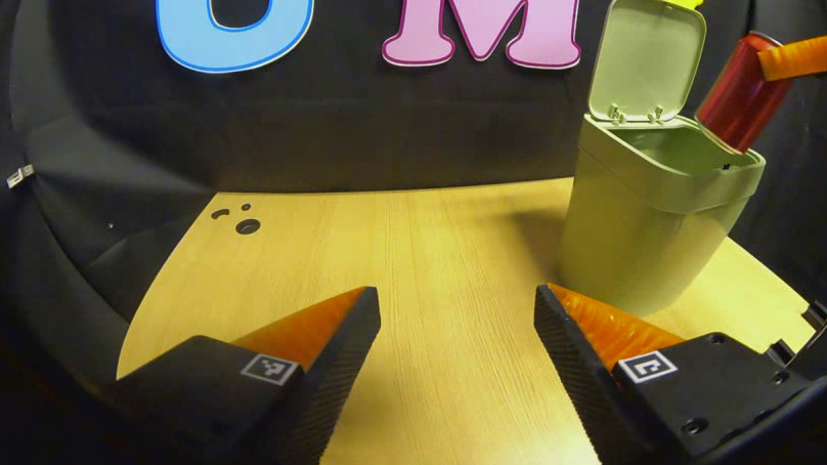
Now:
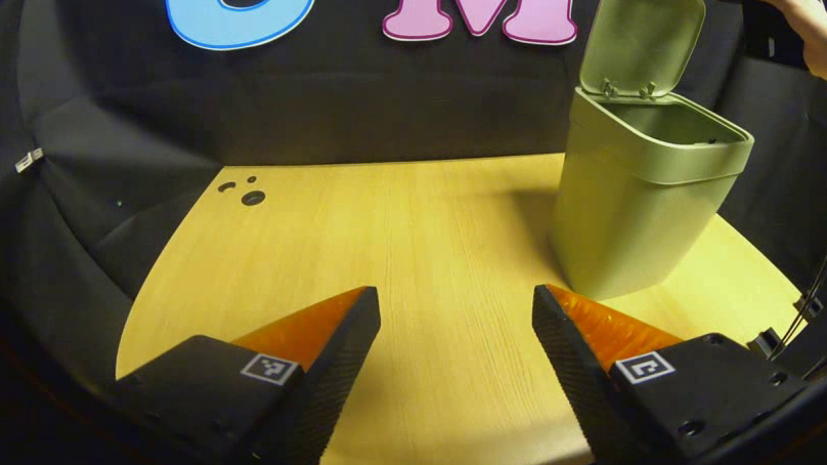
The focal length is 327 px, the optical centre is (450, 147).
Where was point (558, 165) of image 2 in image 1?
[565, 192]
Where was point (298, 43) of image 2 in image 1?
[294, 67]
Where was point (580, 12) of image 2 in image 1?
[585, 34]
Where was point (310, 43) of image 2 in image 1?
[307, 67]
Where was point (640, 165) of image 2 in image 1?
[649, 190]
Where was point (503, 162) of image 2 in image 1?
[505, 189]
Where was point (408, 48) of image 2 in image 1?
[409, 74]
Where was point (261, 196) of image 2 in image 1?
[256, 224]
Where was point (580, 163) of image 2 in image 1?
[589, 188]
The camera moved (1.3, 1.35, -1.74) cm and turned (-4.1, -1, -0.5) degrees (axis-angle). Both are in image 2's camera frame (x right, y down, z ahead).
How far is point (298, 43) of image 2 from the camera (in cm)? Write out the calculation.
Match in image 1: (294, 67)
Lens distortion: too large to triangulate
Depth by eye ≈ 48.0 cm
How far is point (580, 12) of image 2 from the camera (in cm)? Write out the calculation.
Match in image 1: (585, 34)
Lens distortion: too large to triangulate
Depth by eye ≈ 51.8 cm
